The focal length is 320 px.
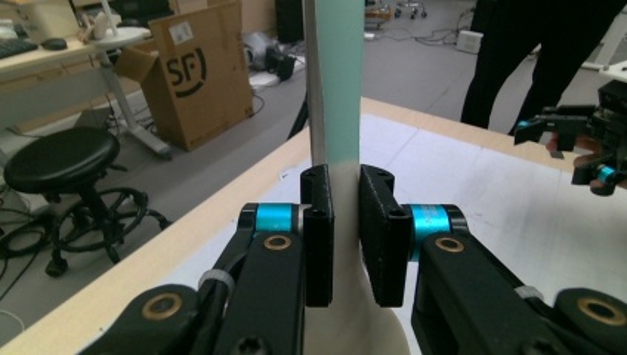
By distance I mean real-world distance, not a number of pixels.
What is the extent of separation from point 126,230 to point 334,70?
52.41 inches

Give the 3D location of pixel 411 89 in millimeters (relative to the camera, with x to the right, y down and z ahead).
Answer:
(710, -638, 2318)

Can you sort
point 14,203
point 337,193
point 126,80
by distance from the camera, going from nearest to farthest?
point 337,193 → point 14,203 → point 126,80

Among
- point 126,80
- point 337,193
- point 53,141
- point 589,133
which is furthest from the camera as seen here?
point 126,80

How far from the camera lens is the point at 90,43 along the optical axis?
4.079 ft

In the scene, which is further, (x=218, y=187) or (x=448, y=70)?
(x=448, y=70)

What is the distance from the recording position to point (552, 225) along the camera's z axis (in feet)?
1.487

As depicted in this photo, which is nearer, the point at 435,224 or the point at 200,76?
the point at 435,224

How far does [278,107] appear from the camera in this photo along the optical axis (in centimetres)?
220.2

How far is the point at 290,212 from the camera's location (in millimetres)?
81

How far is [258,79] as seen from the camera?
2473mm

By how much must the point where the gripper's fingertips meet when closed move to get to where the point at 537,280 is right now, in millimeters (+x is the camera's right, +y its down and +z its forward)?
(262, 117, 272)

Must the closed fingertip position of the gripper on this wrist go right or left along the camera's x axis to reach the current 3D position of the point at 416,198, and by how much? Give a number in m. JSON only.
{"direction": "right", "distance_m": 0.152}

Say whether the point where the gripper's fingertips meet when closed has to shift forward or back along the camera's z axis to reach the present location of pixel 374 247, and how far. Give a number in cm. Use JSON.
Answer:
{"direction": "back", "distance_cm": 2.9}

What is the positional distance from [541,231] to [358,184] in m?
0.462

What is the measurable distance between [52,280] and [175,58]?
1053 mm

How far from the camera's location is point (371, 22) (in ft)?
12.015

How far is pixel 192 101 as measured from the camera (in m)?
1.693

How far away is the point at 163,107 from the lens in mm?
1694

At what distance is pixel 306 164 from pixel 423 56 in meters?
2.657

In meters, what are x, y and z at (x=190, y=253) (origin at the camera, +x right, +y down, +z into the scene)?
(-0.169, 0.104, 0.436)

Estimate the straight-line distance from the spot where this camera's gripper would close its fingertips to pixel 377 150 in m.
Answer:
0.516

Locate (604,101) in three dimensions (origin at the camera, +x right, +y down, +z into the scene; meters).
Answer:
(0.341, -0.090, 0.374)

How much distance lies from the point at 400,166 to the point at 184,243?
0.375 metres

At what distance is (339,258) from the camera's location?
4.02 inches

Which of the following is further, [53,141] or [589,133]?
[53,141]

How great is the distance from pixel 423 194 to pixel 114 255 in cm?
110.6
